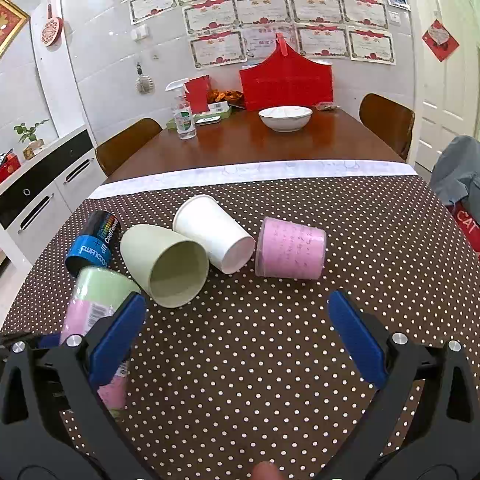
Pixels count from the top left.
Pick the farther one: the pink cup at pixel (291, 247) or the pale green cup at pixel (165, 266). the pale green cup
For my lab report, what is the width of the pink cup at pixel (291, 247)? 7.1cm
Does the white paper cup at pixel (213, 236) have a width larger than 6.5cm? no
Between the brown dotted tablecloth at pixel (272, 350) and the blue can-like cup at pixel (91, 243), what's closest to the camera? the brown dotted tablecloth
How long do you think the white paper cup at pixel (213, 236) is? 10.8cm
